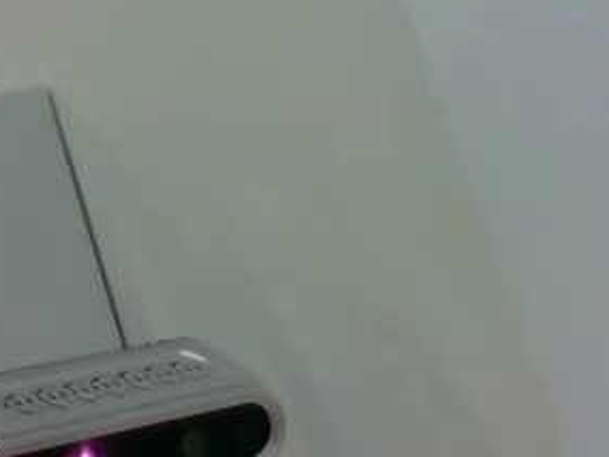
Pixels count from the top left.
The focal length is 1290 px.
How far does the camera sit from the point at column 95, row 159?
2.14 metres
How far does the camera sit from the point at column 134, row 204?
2.01 metres
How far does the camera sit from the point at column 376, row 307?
1.38 metres
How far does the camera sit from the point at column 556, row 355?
0.86 metres
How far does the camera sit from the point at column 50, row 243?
2.27 metres
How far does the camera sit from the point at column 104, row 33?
1.99 metres
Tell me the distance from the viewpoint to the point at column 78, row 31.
2.09 metres
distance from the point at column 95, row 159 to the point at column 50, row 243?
0.21 metres
